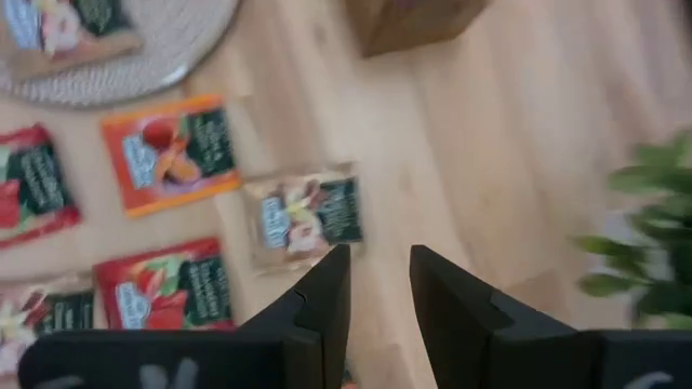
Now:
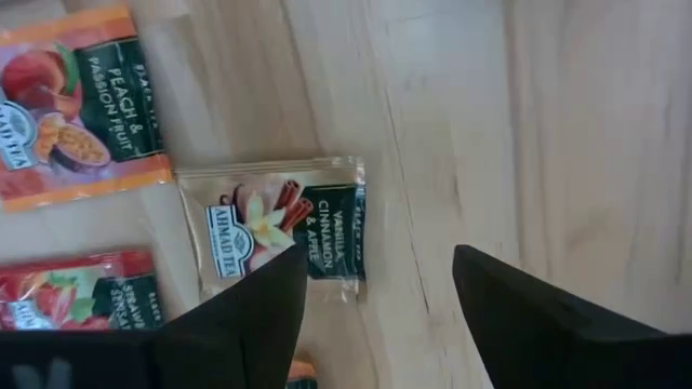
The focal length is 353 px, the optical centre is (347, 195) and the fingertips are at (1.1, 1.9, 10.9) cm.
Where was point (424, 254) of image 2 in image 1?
[396, 221]
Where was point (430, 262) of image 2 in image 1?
[401, 226]
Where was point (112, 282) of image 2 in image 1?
[192, 263]
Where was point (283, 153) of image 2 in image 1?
[306, 163]
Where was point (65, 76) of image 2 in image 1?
[179, 130]
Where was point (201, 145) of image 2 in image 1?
[256, 162]
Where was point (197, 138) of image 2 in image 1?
[254, 158]
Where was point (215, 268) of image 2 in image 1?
[265, 242]
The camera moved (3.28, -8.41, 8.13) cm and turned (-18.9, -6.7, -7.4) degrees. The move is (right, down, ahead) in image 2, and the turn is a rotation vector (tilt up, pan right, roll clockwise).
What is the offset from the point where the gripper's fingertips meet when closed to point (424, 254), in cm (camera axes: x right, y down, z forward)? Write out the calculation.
Same point in image 1: (396, 221)
Lens distortion: small
With the camera's turn undone = (396, 221) rotated by (18.9, 6.7, 7.4) degrees = (445, 111)
Parallax in y = 111 - 254 = -143 px
Pixels from centre = 111 - 195 = -84 px
Depth = (focal length × move down - pixels from centre × move ahead) / parallax = (353 × (-8.41) - (-84) × 8.13) / (-143) = (-2968.73 - (-682.92)) / (-143) = -2285.81 / (-143) = 16.0 cm
Right of the camera = (x - centre x) × depth / focal length = (424 - 347) × 16.0 / 353 = 3.5 cm
Down from the camera = (y - centre y) × depth / focal length = (254 - 195) × 16.0 / 353 = 2.7 cm
From the fingertips = (right, down, depth) - fingertips = (3.5, 2.7, 16.0) - (1.1, 1.9, 10.9) = (2.4, 0.8, 5.1) cm
Would the fingertips close on that exact spot? no
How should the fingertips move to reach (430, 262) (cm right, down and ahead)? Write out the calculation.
Same point in image 1: (401, 226)
Lens distortion: small
With the camera's turn undone = (401, 226) rotated by (18.9, 6.7, 7.4) degrees = (449, 117)
Parallax in y = 117 - 262 = -145 px
Pixels from centre = 117 - 195 = -78 px
Depth = (focal length × move down - pixels from centre × move ahead) / parallax = (353 × (-8.41) - (-78) × 8.13) / (-145) = (-2968.73 - (-634.14)) / (-145) = -2334.59 / (-145) = 16.1 cm
Right of the camera = (x - centre x) × depth / focal length = (430 - 347) × 16.1 / 353 = 3.8 cm
Down from the camera = (y - centre y) × depth / focal length = (262 - 195) × 16.1 / 353 = 3.1 cm
From the fingertips = (right, down, depth) - fingertips = (3.8, 3.1, 16.1) - (1.1, 1.9, 10.9) = (2.7, 1.2, 5.2) cm
Would the fingertips close on that exact spot? no
